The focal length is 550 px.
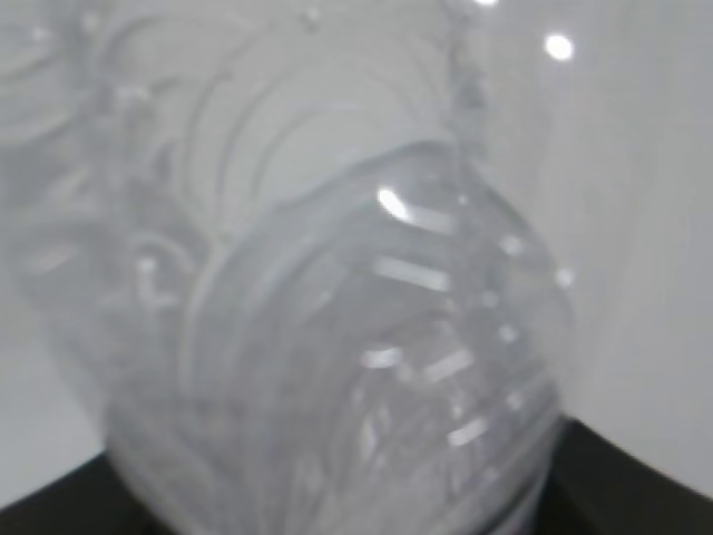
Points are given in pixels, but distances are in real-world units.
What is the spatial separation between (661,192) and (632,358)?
0.099m

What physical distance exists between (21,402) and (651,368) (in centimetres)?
32.6

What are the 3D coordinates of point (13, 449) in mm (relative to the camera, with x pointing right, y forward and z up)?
(-165, 262, -96)

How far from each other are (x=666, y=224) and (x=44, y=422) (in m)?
0.352

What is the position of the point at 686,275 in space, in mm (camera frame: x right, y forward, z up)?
(184, 310, -16)

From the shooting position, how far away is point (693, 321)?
0.311 m

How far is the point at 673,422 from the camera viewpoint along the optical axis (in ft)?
0.985

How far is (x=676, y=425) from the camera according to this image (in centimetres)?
30.0

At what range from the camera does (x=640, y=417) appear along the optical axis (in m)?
0.300

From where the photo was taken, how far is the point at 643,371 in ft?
1.003

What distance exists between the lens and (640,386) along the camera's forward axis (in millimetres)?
304

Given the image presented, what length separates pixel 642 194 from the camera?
0.322 meters

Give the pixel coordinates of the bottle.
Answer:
(335, 334)

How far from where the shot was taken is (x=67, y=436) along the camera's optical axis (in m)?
0.288
